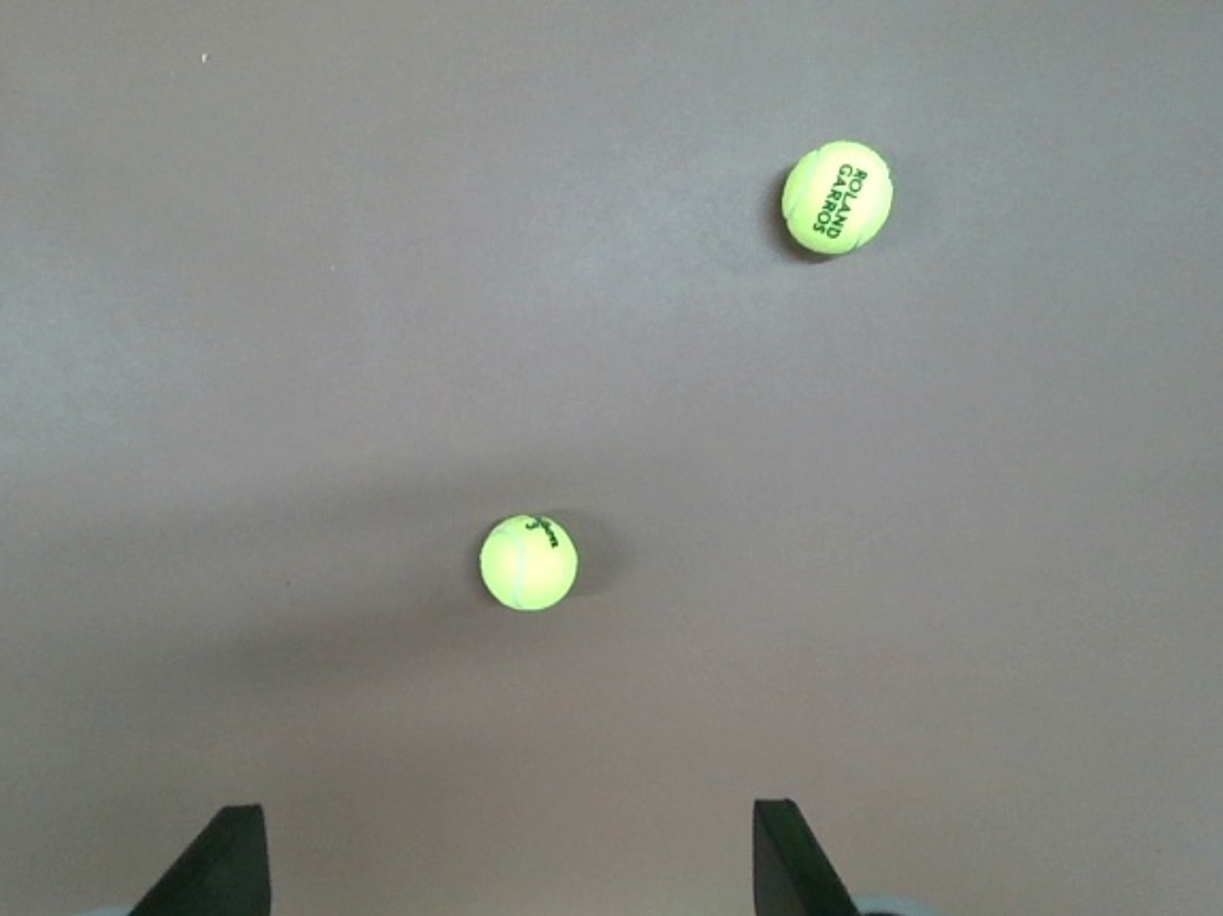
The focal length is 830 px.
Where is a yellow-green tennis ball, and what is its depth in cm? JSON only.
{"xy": [838, 192], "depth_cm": 50.5}
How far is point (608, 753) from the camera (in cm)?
65.8
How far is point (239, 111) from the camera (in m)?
0.559
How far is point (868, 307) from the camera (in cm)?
58.4
